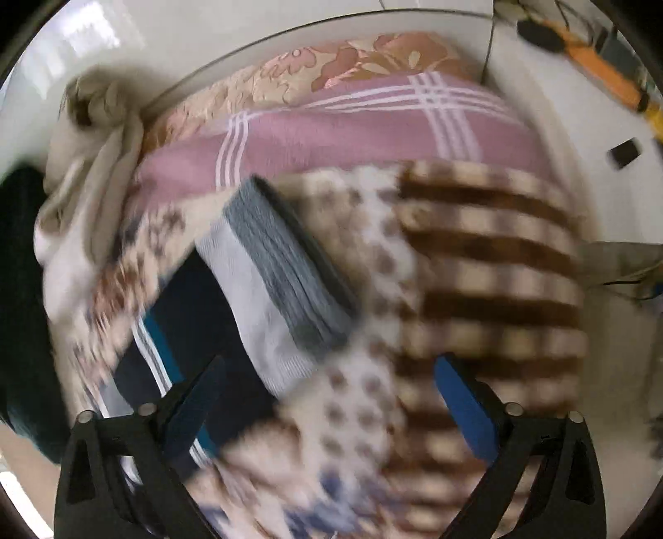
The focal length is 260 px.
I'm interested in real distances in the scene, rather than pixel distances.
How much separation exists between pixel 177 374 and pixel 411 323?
14.8cm

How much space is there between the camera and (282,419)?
13.3 cm

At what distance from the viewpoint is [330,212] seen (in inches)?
5.37

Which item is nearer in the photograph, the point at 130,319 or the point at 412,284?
the point at 412,284

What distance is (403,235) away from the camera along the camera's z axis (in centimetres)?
12.3

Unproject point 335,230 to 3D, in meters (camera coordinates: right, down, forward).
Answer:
(0.003, -0.026, 0.135)

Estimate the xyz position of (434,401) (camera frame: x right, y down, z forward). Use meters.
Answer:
(0.053, 0.061, 0.111)

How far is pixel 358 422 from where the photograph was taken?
122mm

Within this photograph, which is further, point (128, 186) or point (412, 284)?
point (128, 186)

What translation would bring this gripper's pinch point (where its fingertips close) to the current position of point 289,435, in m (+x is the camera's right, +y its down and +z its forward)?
(-0.024, 0.056, 0.002)

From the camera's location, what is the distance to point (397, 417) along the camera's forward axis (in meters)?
0.116

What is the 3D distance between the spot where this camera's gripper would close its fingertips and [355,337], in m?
0.014

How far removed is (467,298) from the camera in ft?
0.364

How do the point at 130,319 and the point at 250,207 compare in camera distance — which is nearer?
the point at 250,207

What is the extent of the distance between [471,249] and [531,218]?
0.138 ft

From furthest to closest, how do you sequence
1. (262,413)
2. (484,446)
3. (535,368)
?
(262,413) > (535,368) > (484,446)

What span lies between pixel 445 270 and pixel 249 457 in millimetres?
167

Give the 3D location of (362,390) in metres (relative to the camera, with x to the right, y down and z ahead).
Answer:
(0.017, 0.057, 0.123)

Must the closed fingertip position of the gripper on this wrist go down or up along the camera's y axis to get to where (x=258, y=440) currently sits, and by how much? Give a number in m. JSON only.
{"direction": "down", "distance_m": 0.066}

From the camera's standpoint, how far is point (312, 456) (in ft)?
0.414

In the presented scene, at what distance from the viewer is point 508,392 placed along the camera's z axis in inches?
3.88

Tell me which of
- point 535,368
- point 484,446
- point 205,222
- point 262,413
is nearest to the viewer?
point 484,446

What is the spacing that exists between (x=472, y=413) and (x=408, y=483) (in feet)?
0.244

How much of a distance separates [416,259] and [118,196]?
0.317 metres

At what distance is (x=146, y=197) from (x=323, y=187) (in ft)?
0.667

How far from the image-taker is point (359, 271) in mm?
129

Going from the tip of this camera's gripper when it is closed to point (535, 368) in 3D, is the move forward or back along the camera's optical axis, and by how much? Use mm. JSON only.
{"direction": "back", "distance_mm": 34}
